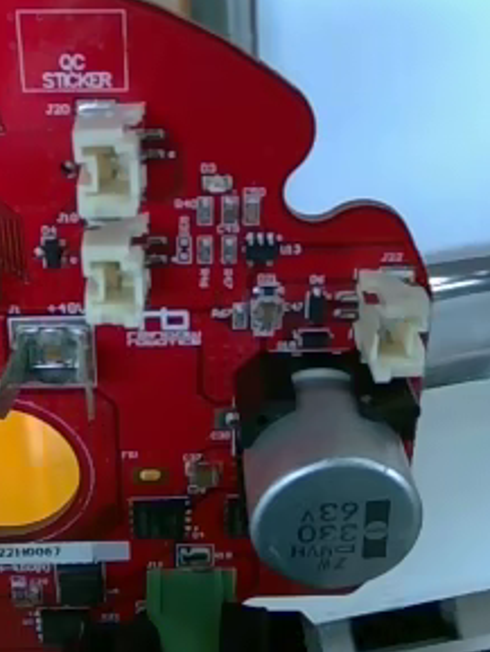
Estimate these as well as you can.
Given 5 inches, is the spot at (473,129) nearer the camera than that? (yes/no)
no
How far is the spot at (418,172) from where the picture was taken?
That's 11.1 inches.
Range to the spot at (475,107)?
Maybe 10.7 inches.
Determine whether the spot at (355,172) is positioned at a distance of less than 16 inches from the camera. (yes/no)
yes
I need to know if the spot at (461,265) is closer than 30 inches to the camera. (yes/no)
yes
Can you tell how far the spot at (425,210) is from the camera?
I'd say 11.4 inches.
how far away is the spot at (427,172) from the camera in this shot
Close to 11.1 inches.
